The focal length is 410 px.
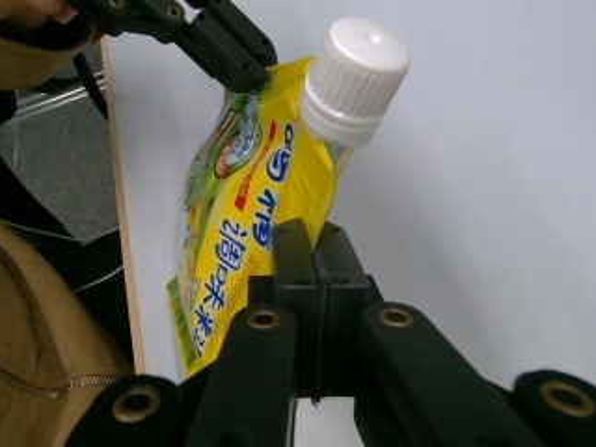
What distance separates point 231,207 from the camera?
168 mm

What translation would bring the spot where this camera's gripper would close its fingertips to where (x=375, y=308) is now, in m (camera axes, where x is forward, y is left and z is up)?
(-0.035, -0.013, -0.010)

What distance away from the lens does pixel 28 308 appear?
31.8cm

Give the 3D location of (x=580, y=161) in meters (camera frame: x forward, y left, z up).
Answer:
(0.264, -0.176, 0.039)

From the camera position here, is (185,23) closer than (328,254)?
No

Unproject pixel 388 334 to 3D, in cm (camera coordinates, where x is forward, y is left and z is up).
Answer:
(7.0, -1.5, -1.9)

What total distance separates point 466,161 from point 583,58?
0.369 feet

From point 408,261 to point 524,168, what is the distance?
0.317ft

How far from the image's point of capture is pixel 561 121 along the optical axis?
275 millimetres

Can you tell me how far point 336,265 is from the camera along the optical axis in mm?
91

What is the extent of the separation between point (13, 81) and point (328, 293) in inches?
12.35

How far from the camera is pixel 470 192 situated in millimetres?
267

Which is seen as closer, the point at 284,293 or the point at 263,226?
the point at 284,293

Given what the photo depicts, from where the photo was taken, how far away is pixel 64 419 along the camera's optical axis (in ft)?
0.91

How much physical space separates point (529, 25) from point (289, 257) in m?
0.32

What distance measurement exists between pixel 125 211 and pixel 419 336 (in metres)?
0.28

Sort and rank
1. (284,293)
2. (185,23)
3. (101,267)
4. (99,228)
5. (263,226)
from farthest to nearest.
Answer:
1. (99,228)
2. (101,267)
3. (185,23)
4. (263,226)
5. (284,293)

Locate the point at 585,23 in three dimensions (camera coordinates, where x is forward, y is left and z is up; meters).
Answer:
(0.300, -0.204, 0.143)

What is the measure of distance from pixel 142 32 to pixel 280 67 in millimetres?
62

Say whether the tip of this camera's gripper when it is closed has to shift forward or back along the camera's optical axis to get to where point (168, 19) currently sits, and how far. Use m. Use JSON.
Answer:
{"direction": "forward", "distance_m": 0.055}

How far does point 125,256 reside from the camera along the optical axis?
28.8 centimetres

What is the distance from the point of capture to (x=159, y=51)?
356 millimetres

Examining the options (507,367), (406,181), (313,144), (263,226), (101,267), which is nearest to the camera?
(313,144)

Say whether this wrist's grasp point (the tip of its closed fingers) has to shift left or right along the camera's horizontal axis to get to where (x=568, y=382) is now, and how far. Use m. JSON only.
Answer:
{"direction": "right", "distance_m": 0.038}

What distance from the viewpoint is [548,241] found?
0.25m

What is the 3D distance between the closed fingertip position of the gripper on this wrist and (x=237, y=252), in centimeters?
5.6

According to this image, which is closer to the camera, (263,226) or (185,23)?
(263,226)
